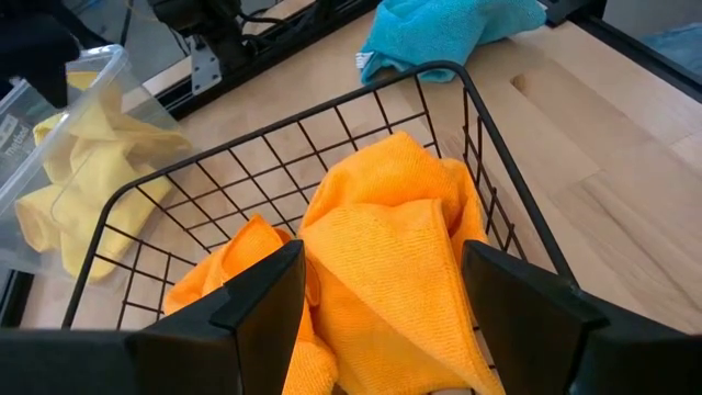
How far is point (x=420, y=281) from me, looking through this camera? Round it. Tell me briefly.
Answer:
From the lens, point (x=420, y=281) is about 19cm away.
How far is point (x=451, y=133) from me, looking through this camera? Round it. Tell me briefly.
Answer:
From the lens, point (x=451, y=133) is about 35cm away.
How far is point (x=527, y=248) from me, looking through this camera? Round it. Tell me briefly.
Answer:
From the lens, point (x=527, y=248) is about 26cm away.
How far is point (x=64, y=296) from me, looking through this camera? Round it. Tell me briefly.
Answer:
From the lens, point (x=64, y=296) is about 43cm away.
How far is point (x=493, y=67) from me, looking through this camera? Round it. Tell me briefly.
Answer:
From the lens, point (x=493, y=67) is about 38cm away.
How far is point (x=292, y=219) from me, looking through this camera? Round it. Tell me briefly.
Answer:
From the lens, point (x=292, y=219) is about 36cm away.
